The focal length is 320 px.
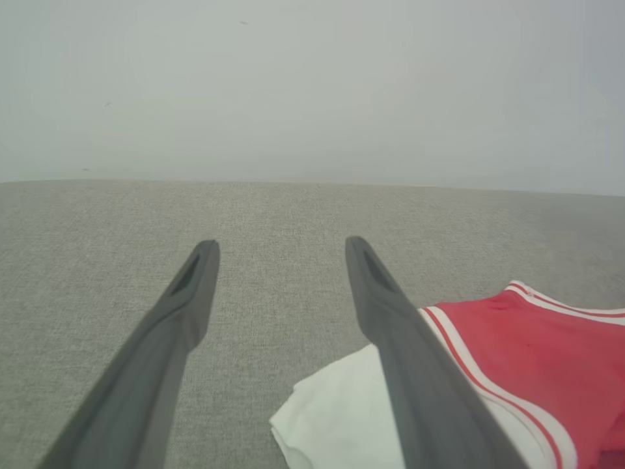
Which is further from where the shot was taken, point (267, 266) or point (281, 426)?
point (267, 266)

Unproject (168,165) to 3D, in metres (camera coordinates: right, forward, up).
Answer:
(-0.243, 0.522, 0.116)

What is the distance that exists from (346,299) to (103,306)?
0.555 feet

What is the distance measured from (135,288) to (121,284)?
1.2 cm

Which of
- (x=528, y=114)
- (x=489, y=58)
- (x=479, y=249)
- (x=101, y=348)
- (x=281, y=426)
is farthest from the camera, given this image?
(x=528, y=114)

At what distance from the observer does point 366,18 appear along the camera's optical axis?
0.430 m

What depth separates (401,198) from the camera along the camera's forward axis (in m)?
0.384

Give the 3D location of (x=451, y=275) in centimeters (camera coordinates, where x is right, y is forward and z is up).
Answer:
(11.5, 27.0, -3.4)

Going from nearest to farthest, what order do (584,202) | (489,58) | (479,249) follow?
(479,249) < (584,202) < (489,58)

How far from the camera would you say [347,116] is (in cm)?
50.8

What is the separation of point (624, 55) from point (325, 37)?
19.79 inches

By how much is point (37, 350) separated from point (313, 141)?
0.445 meters

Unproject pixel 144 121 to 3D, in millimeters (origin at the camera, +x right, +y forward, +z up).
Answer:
(-261, 475, 176)

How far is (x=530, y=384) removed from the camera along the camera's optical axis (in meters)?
0.181

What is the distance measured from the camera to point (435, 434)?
0.055 metres

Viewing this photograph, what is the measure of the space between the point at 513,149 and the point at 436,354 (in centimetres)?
64.5

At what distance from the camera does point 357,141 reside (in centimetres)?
53.6

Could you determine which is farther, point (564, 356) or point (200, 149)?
point (200, 149)

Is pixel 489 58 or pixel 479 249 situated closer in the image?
pixel 479 249

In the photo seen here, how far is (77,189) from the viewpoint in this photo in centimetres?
34.6

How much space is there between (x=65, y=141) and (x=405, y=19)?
21.57 inches

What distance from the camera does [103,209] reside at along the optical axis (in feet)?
1.005

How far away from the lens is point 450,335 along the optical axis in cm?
21.0
